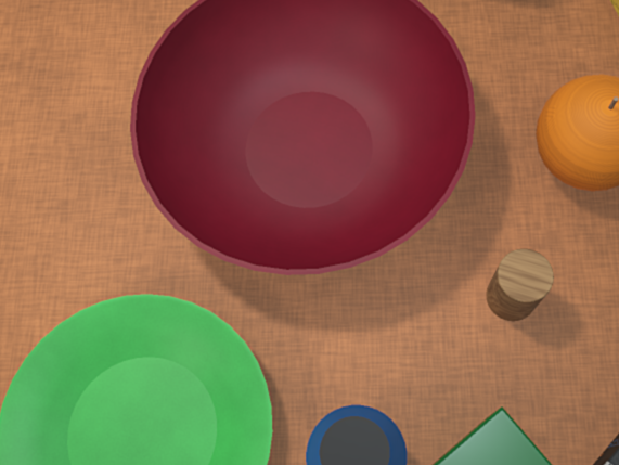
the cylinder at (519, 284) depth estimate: 41 cm
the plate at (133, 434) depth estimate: 44 cm
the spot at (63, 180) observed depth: 50 cm
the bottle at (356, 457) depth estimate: 33 cm
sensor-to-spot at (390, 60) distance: 49 cm
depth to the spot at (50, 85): 53 cm
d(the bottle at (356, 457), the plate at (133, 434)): 17 cm
